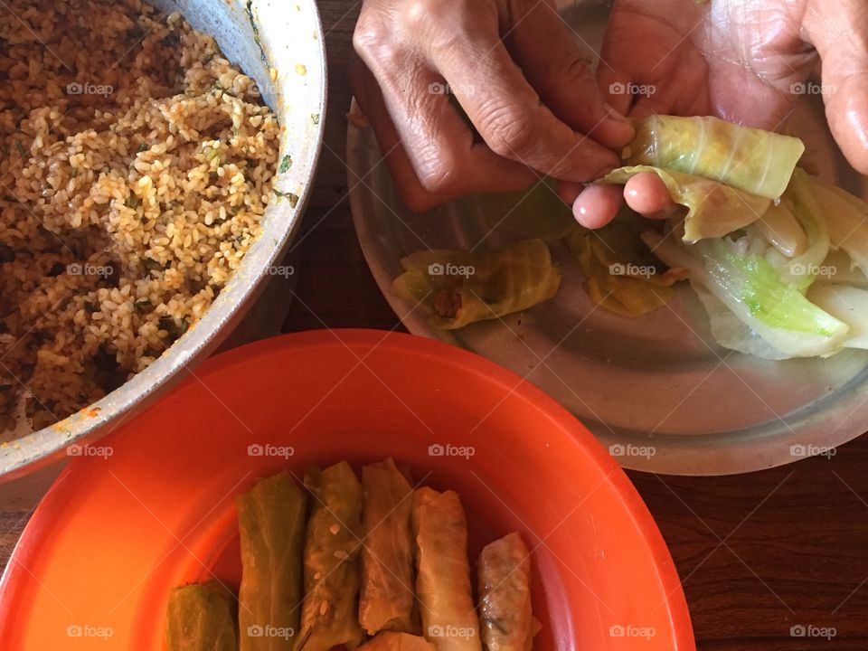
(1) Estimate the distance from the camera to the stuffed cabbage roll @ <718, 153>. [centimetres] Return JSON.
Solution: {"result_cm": 35.5}
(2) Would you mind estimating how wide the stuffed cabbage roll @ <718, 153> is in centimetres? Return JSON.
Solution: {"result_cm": 2.2}
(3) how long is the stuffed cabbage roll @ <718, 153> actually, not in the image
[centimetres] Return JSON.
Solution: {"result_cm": 6.0}
